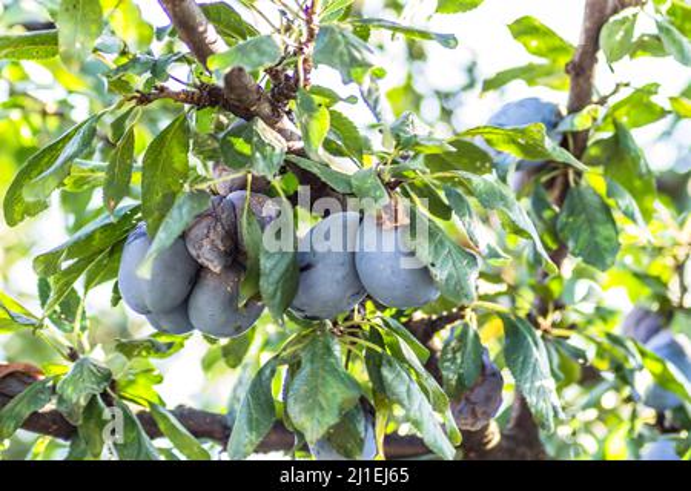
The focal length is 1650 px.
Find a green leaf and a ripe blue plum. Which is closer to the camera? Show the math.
Green leaf: at (524, 143), depth ≈ 75.0 cm
Ripe blue plum: at (327, 269), depth ≈ 68.1 cm
Comparison: 68.1 < 75.0
Closer: ripe blue plum
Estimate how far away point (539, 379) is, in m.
0.80
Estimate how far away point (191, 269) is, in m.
0.70
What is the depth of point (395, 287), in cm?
67.5
